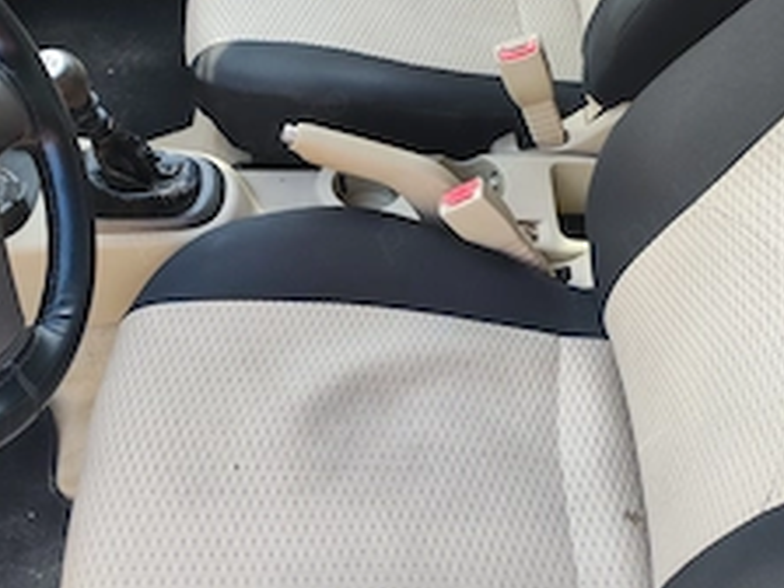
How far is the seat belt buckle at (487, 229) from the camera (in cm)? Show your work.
Endpoints: (459, 183), (547, 271)
True size ≈ 12.6 cm
Size in the image = √((547 - 459)² + (271 - 183)²) = 124 px
Focal length ≈ 1010 px
Depth = focal length · true size / size in the image = 1010 · 12.6 / 124 = 102.6 cm
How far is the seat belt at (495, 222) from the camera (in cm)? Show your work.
Endpoints: (472, 177), (547, 271)
True size ≈ 12.2 cm
Size in the image = √((547 - 472)² + (271 - 177)²) = 120 px
Depth = focal length · true size / size in the image = 1010 · 12.2 / 120 = 102.7 cm
